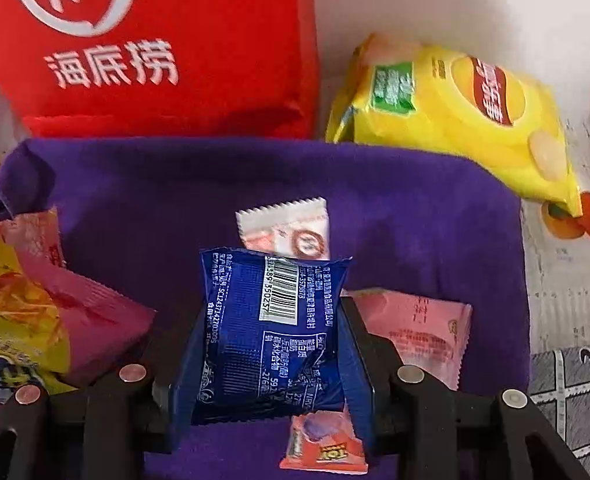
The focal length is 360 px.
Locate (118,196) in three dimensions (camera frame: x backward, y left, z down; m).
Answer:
(-0.220, 0.118, -0.028)

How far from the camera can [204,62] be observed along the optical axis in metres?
0.158

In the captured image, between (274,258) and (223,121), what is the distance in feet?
0.348

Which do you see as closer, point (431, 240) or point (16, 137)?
point (431, 240)

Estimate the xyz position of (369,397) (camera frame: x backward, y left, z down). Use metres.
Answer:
(-0.074, -0.017, 0.036)

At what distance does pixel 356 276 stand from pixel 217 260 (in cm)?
9.3

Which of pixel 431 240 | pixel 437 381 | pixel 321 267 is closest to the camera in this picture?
pixel 437 381

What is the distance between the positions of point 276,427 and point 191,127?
170mm

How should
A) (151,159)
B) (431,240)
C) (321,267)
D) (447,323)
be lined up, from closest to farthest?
(321,267), (447,323), (431,240), (151,159)

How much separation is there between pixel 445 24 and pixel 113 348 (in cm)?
31.1

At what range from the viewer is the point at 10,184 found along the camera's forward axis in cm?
20.0

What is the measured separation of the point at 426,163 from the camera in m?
0.190

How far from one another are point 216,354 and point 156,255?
117 millimetres

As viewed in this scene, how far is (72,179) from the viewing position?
22.6cm

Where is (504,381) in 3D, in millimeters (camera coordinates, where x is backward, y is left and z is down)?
(-128, -91, 62)

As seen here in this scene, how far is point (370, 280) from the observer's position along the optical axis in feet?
0.610

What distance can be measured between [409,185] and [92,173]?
0.211 m

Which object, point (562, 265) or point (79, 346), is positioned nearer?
point (79, 346)

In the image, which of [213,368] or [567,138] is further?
[567,138]

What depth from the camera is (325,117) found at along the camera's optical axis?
0.234 m

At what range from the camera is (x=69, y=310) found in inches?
5.45

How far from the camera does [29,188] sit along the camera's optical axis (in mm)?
212

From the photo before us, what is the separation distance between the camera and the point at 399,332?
14.8cm
